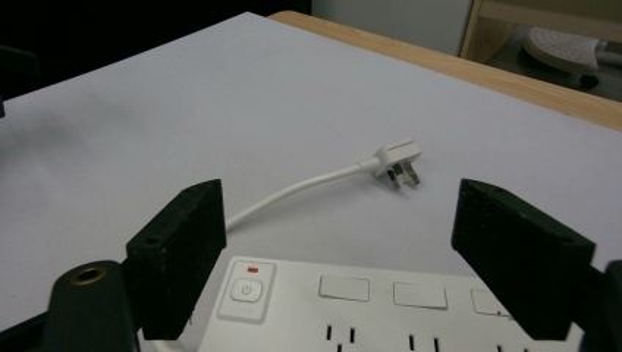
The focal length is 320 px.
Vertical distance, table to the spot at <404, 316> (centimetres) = 2.4
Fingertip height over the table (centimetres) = 12.3
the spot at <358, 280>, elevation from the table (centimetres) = 2.4
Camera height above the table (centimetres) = 20.8
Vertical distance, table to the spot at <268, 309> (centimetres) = 2.4
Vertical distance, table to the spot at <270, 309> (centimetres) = 2.4
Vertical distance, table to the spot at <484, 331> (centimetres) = 2.4
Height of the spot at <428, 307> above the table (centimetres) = 2.5
